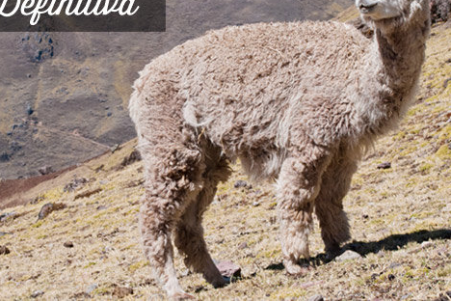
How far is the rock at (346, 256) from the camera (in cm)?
878.1
